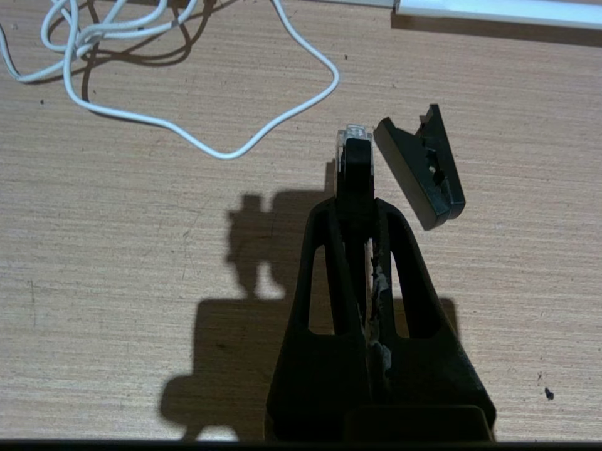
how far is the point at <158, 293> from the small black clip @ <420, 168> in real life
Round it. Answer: about 13 cm
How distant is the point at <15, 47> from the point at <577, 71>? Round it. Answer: about 31 cm
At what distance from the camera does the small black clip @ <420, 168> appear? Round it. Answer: about 18 cm
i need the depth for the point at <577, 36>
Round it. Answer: about 24 cm
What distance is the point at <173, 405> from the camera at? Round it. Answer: about 16 cm
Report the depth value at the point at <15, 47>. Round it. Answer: about 22 cm
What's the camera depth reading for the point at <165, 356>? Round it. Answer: about 17 cm
